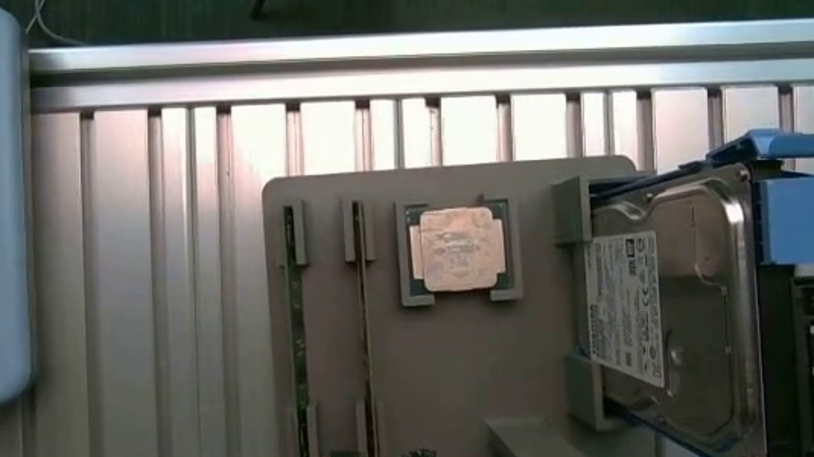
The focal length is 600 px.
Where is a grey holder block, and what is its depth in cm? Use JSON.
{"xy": [583, 380], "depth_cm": 30.5}
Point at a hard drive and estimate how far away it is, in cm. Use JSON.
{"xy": [702, 341], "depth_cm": 20.7}
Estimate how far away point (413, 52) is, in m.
0.341
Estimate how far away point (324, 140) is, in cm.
34.2
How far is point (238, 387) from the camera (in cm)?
34.0
